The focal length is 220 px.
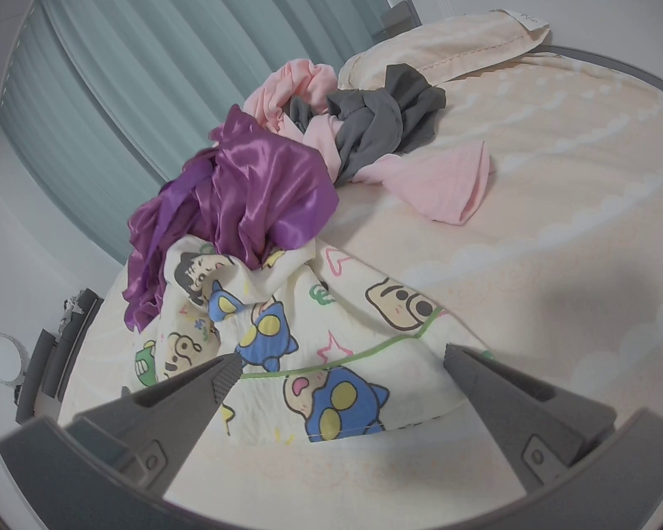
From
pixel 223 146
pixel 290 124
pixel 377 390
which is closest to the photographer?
pixel 377 390

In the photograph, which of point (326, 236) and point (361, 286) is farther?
point (326, 236)

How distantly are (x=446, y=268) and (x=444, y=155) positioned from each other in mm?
88

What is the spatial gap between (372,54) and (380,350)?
1.560 ft

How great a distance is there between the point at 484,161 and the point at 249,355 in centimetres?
19.9

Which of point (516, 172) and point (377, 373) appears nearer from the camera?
point (377, 373)

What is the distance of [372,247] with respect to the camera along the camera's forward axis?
5.76 inches

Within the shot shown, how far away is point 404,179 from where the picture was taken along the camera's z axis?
0.154 metres

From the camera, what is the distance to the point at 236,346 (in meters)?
0.129

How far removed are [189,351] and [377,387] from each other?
0.140m

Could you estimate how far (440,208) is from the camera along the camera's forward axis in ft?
0.429

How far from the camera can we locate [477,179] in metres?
0.123

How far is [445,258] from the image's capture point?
117 millimetres

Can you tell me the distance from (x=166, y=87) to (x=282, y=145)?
4.834 ft

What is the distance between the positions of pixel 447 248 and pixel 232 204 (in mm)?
144

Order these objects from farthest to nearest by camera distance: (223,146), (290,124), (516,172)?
(290,124) → (223,146) → (516,172)

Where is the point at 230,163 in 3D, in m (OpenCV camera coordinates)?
(-0.077, -0.075, 0.144)

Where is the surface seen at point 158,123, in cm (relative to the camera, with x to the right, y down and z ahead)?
(-109.3, -85.5, 95.3)

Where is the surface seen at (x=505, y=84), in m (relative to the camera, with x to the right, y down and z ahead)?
(0.257, -0.261, 0.195)

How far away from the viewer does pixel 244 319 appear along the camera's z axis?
138 millimetres

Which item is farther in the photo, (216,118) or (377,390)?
(216,118)

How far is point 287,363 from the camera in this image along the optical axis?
0.116m

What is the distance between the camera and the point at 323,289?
13.1cm
